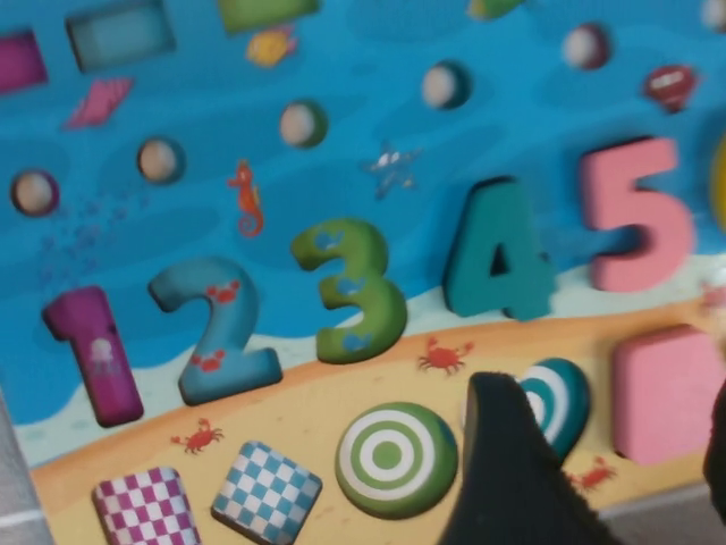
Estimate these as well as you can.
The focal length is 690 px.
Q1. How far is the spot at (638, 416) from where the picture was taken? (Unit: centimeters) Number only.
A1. 19.3

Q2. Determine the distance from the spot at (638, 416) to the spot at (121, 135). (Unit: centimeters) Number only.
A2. 15.9

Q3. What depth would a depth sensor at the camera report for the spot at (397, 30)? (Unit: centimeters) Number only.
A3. 18.3

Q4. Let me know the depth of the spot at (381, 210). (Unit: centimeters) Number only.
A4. 18.8

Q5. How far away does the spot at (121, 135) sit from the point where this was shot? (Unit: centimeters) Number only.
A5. 18.3

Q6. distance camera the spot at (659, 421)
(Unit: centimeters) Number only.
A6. 19.4

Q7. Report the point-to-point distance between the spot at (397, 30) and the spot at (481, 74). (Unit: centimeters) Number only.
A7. 2.5

